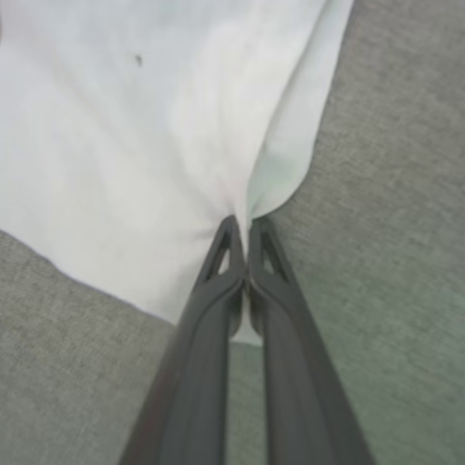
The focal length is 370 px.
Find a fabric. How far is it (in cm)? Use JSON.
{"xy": [157, 78], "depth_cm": 10.3}
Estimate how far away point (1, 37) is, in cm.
10.5
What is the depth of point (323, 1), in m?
0.099
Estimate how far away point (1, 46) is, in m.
0.105
